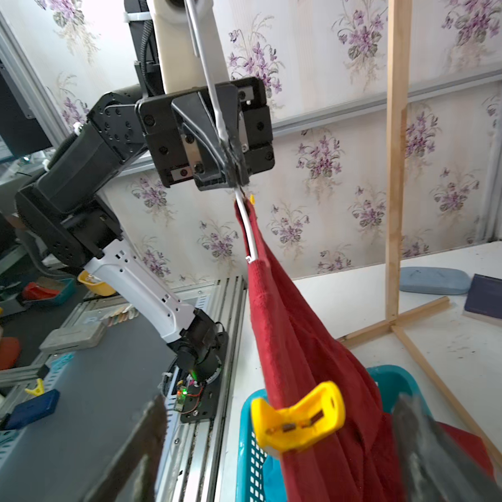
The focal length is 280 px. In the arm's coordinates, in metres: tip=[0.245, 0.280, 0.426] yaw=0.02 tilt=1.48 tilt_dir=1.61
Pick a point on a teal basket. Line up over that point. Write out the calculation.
Teal basket: at (391, 377)
Spot straight below the gripper: (289, 444)
Offset right in the picture ≈ 0.112 m
Offset up in the picture ≈ 0.215 m
Picture right, in the arm's axes = (cos(yaw), sin(yaw)) = (cos(0.02), sin(0.02)) = (1.000, 0.020)
Picture up, in the arm's axes = (-sin(yaw), cos(yaw)) = (-0.020, 1.000)
Move = offset right × picture right + offset up × picture up = 0.112 × (1.000, 0.020) + 0.215 × (-0.020, 1.000) = (0.108, 0.217) m
Target = tip + move = (0.245, 0.280) + (0.108, 0.217) = (0.353, 0.497) m
Length of the move = √(0.108² + 0.217²) = 0.242 m
Already lined up (within 0.02 m)? 0.242 ≥ 0.02, so no
